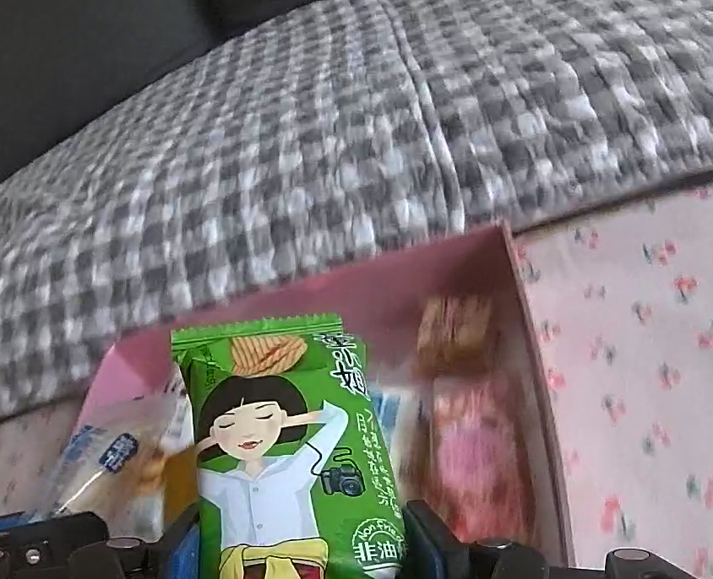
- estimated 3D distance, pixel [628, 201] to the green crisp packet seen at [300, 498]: 0.28 m
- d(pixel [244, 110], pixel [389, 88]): 0.15 m
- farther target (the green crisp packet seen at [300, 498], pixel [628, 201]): Pixel [628, 201]
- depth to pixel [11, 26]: 0.78 m
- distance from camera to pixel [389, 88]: 0.42 m
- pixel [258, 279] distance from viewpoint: 0.37 m
